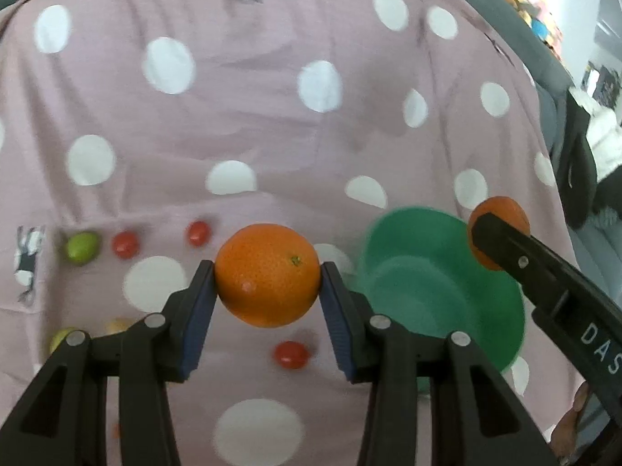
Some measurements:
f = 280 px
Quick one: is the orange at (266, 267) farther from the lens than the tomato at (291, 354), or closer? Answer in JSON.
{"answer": "closer"}
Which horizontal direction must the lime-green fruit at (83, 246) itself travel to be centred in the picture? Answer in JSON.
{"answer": "right"}
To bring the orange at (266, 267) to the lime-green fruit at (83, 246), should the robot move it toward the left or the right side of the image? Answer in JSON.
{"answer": "left"}
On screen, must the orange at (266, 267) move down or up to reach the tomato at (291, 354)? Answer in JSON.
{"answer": "down"}
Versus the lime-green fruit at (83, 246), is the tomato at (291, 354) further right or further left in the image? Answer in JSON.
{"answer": "right"}
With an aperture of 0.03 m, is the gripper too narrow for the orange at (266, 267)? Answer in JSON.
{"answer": true}
